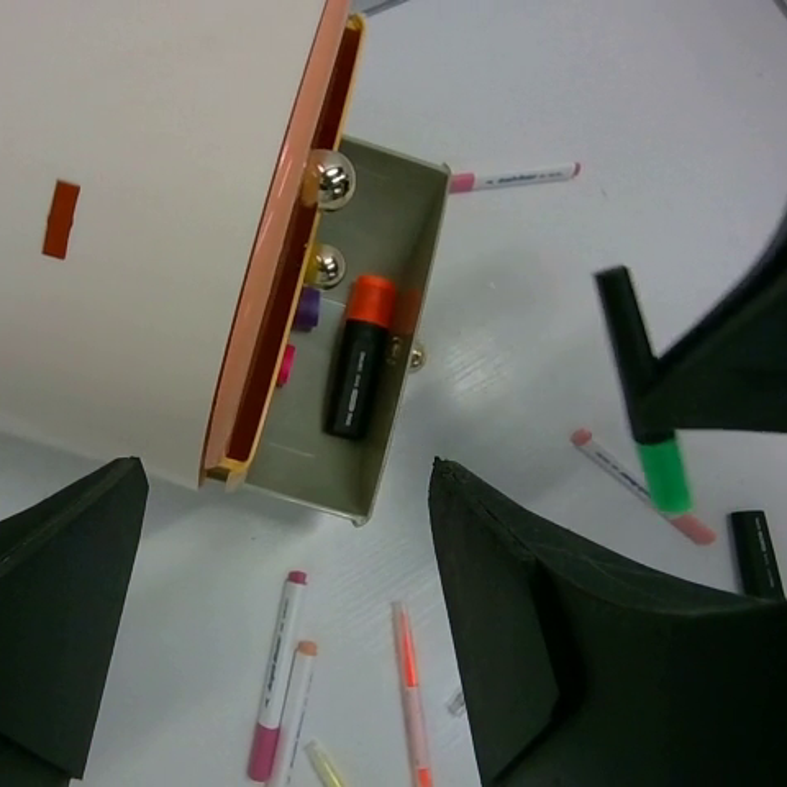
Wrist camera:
how far till the fingertips are even with the metal knob near (330, 179)
(Unit: centimeters) Number only.
Answer: 12.8
How much do the fingers need to go left or right to get in line with the metal knob near (330, 179) (centimeters)?
Answer: 1.5 to the right
